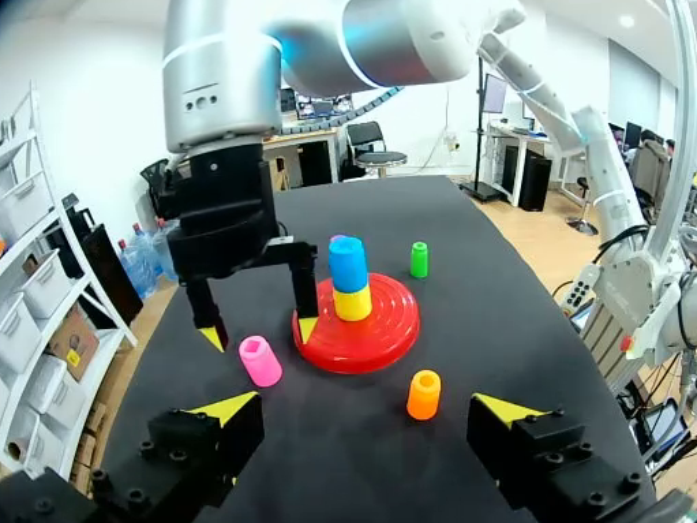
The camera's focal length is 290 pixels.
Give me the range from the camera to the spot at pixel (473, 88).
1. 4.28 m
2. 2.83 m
2.
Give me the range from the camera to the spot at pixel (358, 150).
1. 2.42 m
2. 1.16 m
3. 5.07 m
1.
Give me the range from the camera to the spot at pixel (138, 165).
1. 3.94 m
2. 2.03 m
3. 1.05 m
2.
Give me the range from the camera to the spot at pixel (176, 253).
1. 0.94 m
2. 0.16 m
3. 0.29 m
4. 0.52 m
2.
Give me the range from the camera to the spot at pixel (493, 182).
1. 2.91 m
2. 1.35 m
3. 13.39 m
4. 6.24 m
1.
